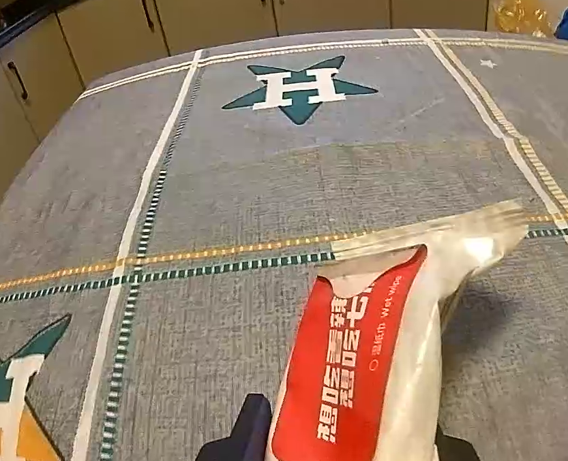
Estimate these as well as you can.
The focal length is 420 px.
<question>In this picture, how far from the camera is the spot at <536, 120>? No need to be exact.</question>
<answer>230 millimetres</answer>
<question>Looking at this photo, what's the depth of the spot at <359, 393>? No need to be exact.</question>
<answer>87 millimetres</answer>
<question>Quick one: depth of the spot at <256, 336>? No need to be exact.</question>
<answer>147 millimetres</answer>
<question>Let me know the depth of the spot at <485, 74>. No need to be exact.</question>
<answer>284 millimetres</answer>
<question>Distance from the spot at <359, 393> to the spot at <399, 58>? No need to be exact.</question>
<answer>298 millimetres</answer>
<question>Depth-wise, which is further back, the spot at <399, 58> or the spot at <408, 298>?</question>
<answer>the spot at <399, 58></answer>
